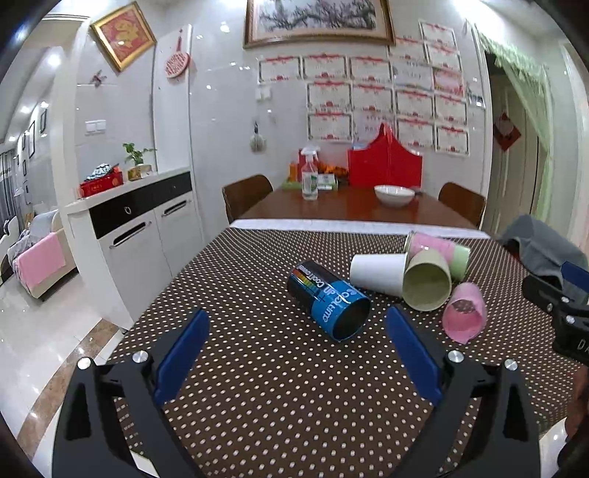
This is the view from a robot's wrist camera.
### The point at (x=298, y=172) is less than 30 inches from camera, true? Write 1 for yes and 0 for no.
0

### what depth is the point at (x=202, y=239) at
166.6 centimeters

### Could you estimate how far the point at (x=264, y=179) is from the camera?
117.7 centimeters

